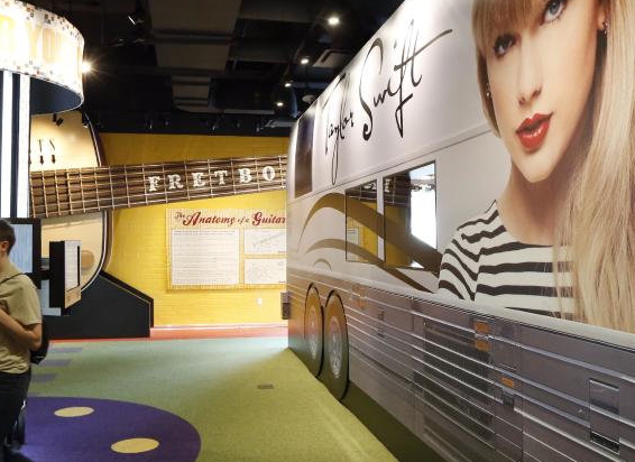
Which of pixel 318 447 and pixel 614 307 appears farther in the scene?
pixel 318 447

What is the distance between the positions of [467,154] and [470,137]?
79 millimetres

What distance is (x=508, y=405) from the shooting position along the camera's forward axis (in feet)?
7.52

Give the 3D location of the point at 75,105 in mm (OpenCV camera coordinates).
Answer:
(-1814, -939, 4341)

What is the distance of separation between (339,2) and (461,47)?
141 inches

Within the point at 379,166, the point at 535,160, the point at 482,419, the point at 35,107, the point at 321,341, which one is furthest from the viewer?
the point at 321,341

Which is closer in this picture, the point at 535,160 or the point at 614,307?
the point at 614,307

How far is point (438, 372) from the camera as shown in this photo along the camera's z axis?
2.95m

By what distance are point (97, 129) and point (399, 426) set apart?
670 centimetres

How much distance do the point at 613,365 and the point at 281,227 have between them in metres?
7.69

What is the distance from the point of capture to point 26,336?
239 cm

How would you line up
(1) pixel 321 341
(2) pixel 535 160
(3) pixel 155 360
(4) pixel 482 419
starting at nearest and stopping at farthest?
1. (2) pixel 535 160
2. (4) pixel 482 419
3. (1) pixel 321 341
4. (3) pixel 155 360

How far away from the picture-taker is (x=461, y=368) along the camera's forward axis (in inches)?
105

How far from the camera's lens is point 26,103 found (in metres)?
3.79

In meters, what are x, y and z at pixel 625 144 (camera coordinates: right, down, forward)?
(0.88, -0.25, 1.66)

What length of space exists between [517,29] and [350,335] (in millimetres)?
2756

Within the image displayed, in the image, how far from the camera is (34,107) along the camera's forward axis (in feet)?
14.6

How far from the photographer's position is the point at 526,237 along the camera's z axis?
2.14 metres

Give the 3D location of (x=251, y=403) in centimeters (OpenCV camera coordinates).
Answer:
(-54, 143, 484)

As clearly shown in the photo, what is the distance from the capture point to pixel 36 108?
4.48 metres

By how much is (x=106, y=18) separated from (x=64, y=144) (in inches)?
78.2

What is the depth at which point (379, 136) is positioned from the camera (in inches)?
147

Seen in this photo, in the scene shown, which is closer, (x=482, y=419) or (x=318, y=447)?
(x=482, y=419)
